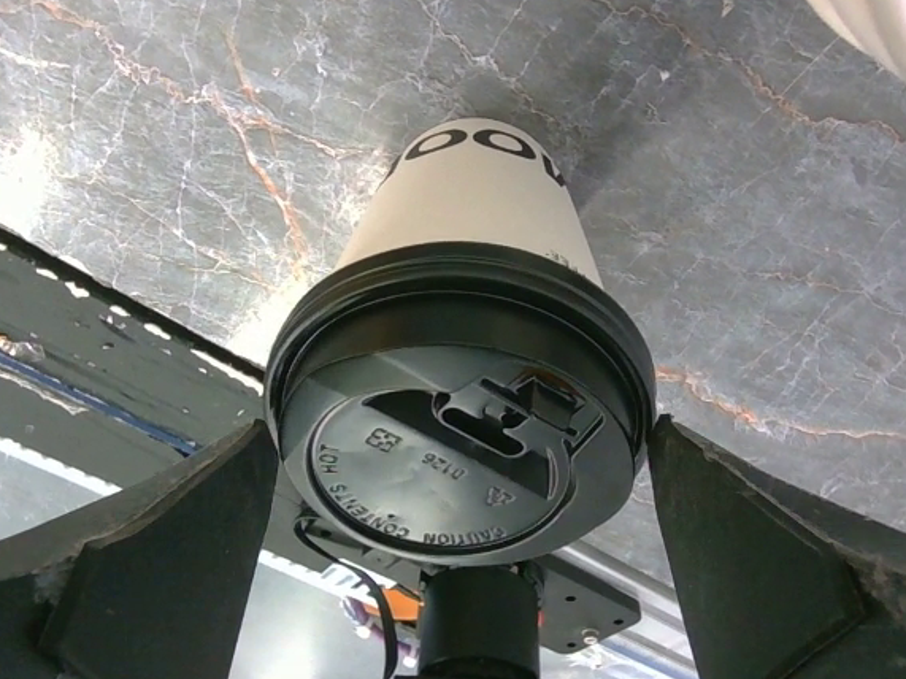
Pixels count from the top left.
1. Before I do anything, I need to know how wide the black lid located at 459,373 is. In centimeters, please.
The true width of the black lid located at 459,373 is 8.2 cm.
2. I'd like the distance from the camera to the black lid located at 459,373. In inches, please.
Seen from the camera, the black lid located at 459,373 lies at a depth of 5.1 in.
